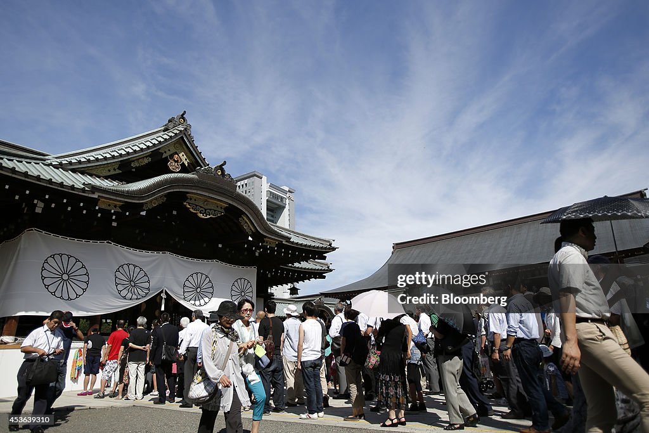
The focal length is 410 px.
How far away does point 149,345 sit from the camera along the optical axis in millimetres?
8422

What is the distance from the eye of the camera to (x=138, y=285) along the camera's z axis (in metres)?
10.4

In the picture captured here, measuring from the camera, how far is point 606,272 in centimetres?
387

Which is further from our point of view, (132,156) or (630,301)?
(132,156)

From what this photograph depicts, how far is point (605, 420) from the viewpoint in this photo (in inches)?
103

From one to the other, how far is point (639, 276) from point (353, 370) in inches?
148

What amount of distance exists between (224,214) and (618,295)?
32.3 feet

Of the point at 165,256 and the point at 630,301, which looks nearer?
the point at 630,301

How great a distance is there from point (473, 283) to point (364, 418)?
11.9 metres

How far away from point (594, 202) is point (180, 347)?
7.11 metres

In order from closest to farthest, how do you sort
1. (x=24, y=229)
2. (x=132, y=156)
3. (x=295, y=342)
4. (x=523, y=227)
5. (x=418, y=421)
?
(x=418, y=421) < (x=295, y=342) < (x=24, y=229) < (x=132, y=156) < (x=523, y=227)

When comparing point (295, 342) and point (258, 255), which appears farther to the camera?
point (258, 255)

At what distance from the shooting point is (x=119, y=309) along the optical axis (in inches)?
384

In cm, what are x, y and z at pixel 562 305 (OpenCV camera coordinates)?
(154, 58, 265)

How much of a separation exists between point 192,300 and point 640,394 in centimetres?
1074

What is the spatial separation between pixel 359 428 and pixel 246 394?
5.93 ft

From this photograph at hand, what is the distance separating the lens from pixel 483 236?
22.2 m

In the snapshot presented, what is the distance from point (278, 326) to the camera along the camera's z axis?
7.20 metres

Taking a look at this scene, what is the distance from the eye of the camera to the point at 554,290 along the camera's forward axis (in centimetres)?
279

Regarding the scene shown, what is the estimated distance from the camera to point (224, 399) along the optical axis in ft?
12.5

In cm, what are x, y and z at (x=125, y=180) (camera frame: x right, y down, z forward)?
(-553, -99, 1132)

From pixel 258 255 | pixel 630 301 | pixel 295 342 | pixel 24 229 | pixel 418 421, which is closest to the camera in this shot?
pixel 630 301

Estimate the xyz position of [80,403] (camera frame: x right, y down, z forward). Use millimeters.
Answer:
(-4563, 3491, 7613)
